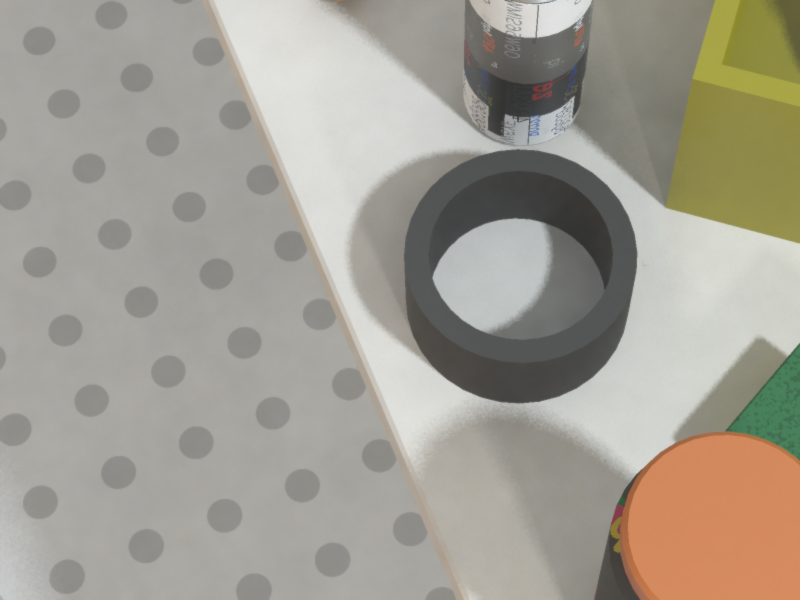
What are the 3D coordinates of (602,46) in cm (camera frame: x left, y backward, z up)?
(-9.1, -105.5, 11.4)

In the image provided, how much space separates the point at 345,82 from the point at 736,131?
0.643 ft

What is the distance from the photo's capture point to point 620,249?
965 millimetres

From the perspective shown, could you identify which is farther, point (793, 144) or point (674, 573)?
point (793, 144)

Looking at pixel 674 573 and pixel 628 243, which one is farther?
pixel 628 243

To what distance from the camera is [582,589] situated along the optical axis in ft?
3.15

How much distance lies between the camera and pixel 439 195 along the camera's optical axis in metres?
0.97

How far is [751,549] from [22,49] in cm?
109.3

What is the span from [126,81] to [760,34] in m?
0.81

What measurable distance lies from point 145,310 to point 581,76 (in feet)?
2.46

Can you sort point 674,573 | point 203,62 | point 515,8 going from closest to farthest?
1. point 674,573
2. point 515,8
3. point 203,62

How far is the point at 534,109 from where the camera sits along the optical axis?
1.00 metres

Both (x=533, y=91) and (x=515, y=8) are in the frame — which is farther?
(x=533, y=91)

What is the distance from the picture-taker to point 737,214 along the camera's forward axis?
3.310ft

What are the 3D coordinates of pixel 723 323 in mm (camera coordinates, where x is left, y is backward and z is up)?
(-139, -1003, -10)

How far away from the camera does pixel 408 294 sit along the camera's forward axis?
3.196 ft

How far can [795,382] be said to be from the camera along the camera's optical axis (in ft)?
3.14

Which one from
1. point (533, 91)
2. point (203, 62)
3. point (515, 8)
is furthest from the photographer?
point (203, 62)

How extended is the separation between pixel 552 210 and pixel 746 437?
0.21 metres

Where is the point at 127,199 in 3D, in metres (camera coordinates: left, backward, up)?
(0.202, -1.732, 0.074)

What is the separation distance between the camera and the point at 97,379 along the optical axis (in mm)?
1678

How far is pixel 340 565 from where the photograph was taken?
5.320 feet

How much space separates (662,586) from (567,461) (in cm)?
18.2
